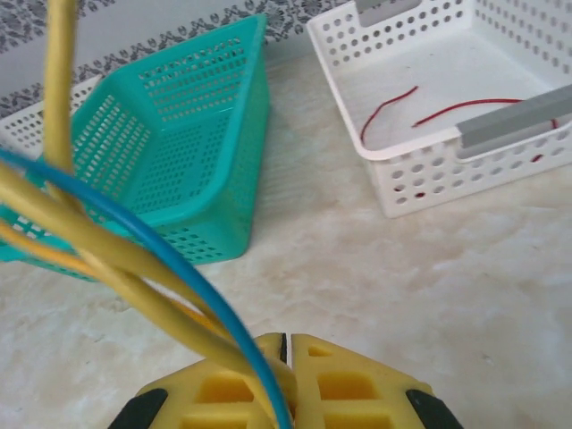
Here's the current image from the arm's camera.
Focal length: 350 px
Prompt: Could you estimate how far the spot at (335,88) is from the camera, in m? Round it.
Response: The camera is 0.31 meters from the spot at (335,88).

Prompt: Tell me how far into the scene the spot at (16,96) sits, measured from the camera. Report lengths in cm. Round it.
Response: It's roughly 68 centimeters from the lens.

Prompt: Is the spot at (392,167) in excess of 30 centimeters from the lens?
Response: No.

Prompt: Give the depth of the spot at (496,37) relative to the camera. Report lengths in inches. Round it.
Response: I'd estimate 16 inches.

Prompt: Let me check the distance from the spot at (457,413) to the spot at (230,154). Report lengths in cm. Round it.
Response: About 22 centimeters apart.

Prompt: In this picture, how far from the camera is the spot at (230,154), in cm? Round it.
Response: Maybe 26 centimeters.

